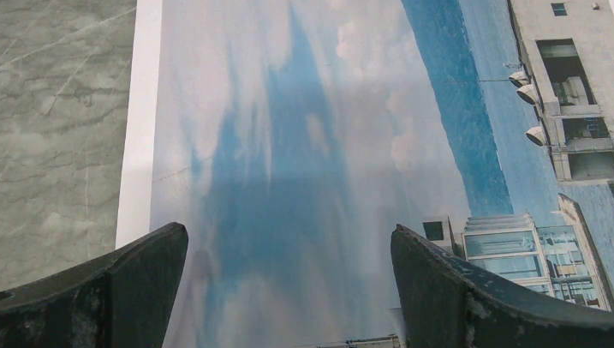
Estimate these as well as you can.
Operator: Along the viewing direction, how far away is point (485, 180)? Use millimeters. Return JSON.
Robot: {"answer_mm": 188}
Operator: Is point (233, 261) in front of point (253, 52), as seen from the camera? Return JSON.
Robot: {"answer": true}
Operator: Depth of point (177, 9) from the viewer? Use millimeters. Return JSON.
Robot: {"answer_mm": 216}
